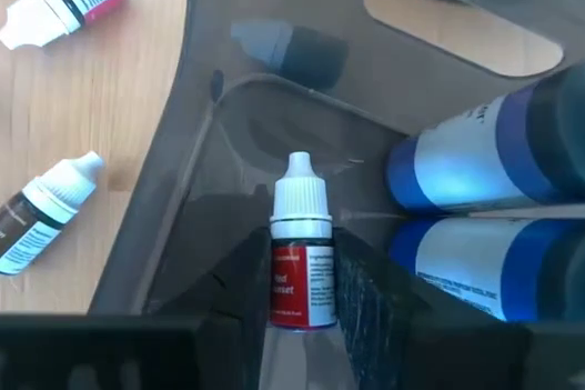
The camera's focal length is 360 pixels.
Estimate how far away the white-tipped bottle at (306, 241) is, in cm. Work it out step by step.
Real size ≈ 1.5 cm
Edges: (273, 241), (331, 241)
Apparent size = 331 - 273 = 58 px
Distance = focal length · real size / apparent size = 360 · 1.5 / 58 = 9.3 cm
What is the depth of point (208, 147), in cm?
14.3
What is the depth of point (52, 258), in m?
0.129
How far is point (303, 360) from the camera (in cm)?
14.0
